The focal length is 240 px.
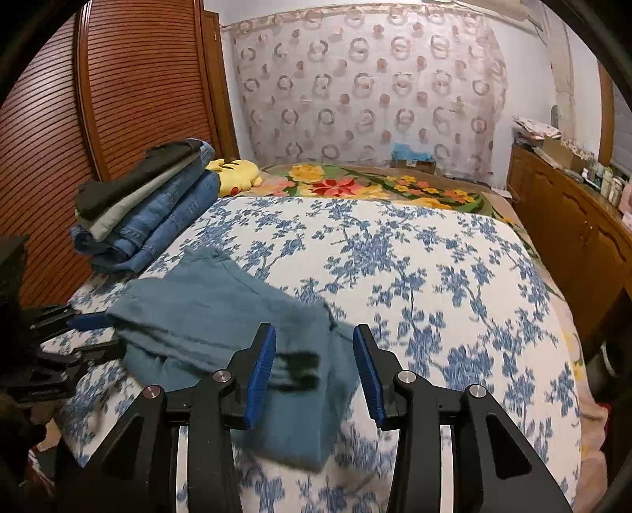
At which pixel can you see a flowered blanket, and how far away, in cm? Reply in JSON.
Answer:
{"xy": [355, 185], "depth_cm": 114.1}

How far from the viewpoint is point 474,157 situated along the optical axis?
1.476 meters

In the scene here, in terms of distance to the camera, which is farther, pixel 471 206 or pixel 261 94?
pixel 261 94

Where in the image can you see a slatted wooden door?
[98,118]

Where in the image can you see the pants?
(221, 311)

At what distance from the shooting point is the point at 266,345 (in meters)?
0.099

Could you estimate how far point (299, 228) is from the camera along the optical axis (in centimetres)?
32.1

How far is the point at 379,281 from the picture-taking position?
0.769 feet

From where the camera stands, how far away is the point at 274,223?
0.339 metres

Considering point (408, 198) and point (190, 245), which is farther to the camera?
point (408, 198)

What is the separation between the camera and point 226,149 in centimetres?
134.5

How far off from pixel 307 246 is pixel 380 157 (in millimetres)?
1821

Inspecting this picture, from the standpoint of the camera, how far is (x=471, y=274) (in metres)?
0.227

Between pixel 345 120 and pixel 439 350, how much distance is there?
195.0cm

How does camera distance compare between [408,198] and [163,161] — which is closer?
[163,161]

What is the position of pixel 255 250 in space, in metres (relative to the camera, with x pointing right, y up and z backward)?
(-0.072, 0.024, -0.295)

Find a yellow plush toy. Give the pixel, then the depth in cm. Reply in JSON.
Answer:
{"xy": [236, 177], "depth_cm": 106.0}

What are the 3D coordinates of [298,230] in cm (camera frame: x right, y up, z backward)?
(-2.1, 5.2, -32.0)

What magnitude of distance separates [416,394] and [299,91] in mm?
2128

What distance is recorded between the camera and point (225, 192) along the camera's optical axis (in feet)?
3.319

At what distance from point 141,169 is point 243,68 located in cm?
204.7
